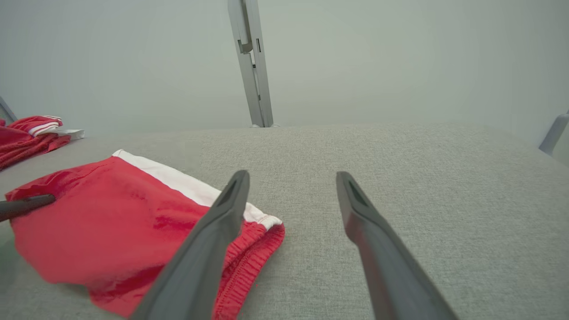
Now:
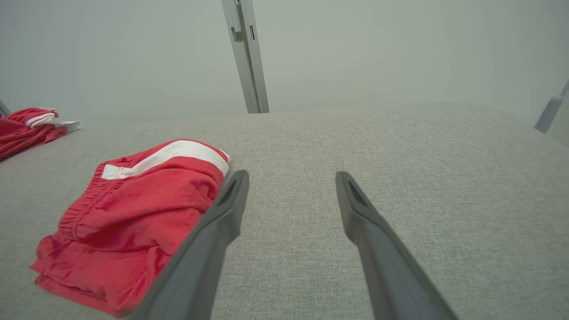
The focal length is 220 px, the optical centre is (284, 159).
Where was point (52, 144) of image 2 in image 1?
[55, 153]
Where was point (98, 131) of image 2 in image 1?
[101, 141]
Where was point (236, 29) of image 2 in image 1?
[243, 41]
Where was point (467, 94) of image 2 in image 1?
[473, 110]
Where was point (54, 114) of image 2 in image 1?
[58, 123]
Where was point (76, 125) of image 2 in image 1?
[80, 134]
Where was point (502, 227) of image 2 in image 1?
[514, 265]
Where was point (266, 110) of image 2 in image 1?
[270, 122]
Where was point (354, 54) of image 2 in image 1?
[360, 69]
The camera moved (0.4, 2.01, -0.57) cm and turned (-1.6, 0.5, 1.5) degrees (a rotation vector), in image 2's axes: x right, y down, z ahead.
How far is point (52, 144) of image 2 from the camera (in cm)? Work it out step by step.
In image 1: (55, 153)
Lens distortion: too large to triangulate
Depth ~ 44.4 cm
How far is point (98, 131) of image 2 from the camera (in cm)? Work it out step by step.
In image 1: (101, 141)
Lens distortion: small
Without the rotation = (101, 141) rotated by (1.6, -0.5, -1.5) degrees = (97, 140)
Shift in y = 140 - 131 = 9 px, too small to triangulate
Depth ~ 46.5 cm
